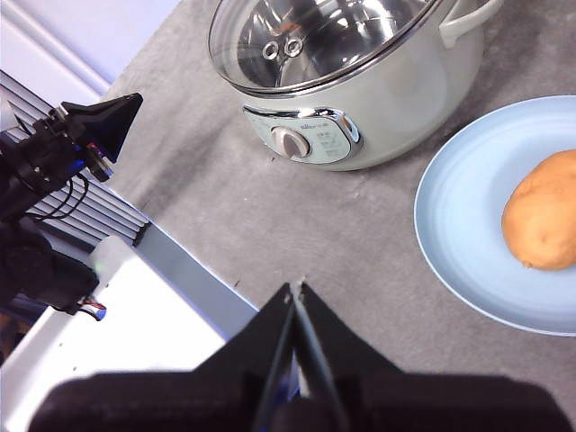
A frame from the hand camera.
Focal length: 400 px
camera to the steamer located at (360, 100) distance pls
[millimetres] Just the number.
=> 328
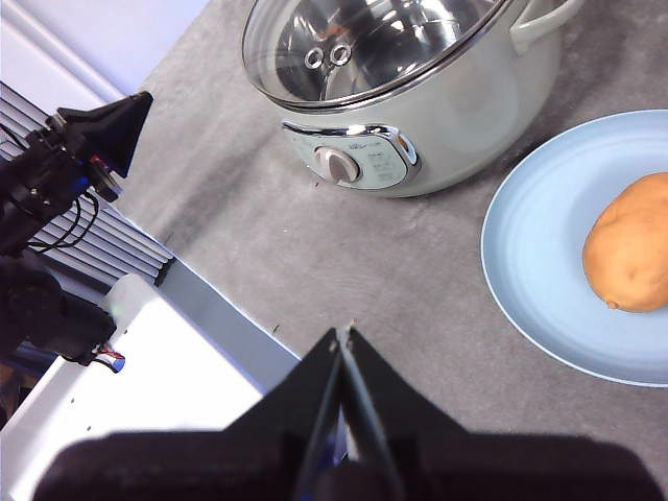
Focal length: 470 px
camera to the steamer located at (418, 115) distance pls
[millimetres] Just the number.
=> 327
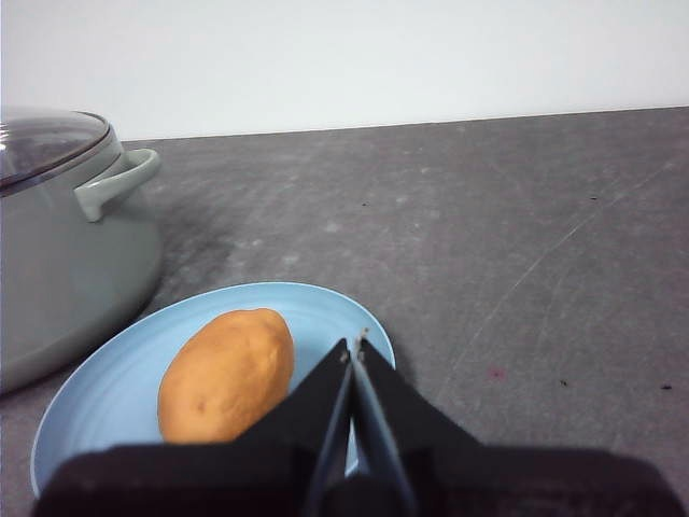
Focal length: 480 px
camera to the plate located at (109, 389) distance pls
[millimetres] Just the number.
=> 306
